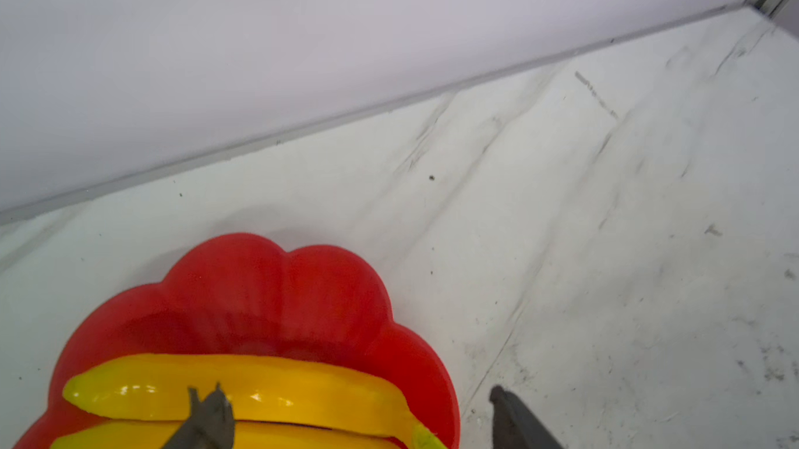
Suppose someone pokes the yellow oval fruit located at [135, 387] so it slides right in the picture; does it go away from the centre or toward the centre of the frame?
Toward the centre
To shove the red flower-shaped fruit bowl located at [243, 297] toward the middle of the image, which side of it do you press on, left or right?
Left
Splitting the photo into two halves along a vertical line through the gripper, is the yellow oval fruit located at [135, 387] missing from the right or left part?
Right
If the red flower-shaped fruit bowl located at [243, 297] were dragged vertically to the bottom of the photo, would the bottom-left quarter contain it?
Yes
